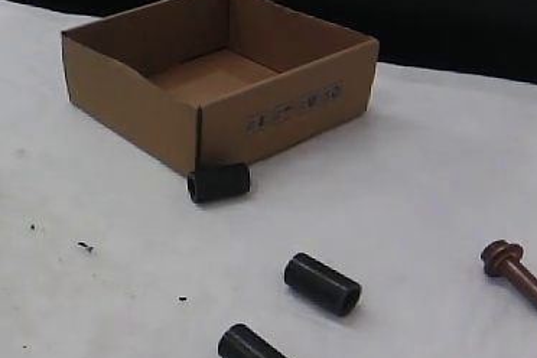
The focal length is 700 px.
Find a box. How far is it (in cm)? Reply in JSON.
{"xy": [212, 75], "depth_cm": 51.3}
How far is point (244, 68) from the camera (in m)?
0.52
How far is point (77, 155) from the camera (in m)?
0.42
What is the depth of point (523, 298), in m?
0.33
